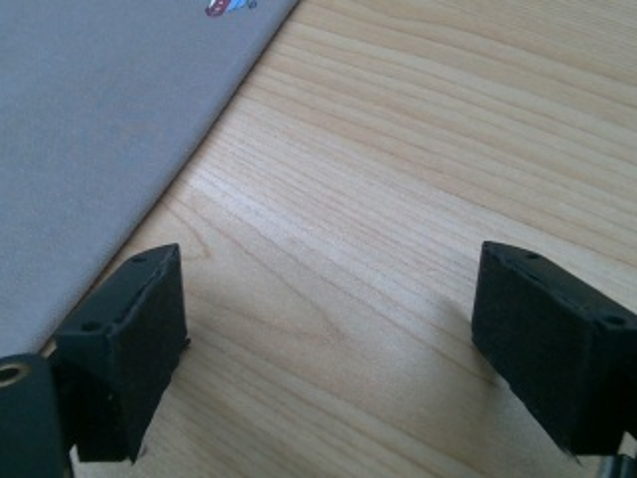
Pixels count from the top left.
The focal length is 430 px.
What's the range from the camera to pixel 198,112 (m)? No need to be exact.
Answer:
0.14 m
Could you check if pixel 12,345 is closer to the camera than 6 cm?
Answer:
no
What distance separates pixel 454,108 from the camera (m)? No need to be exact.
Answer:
0.15 m
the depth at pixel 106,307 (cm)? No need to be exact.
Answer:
7 cm
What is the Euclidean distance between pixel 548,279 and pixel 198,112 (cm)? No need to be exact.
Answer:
11 cm
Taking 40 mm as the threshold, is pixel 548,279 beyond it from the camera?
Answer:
yes
